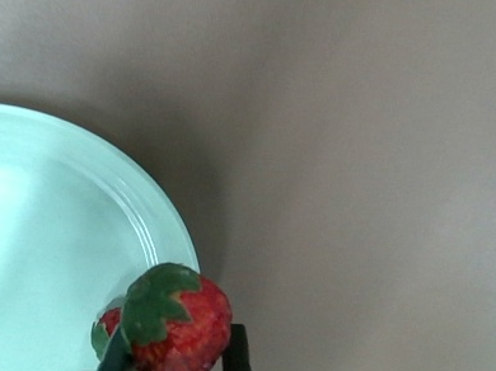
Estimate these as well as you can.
With the gripper opened to 7 centimetres, will the strawberry at <173, 317> fit between the fingers?
1: No
2: Yes
2
Can you tell how far the strawberry at <173, 317> is from the camera?
1: 13.8 centimetres
2: 22.9 centimetres
1
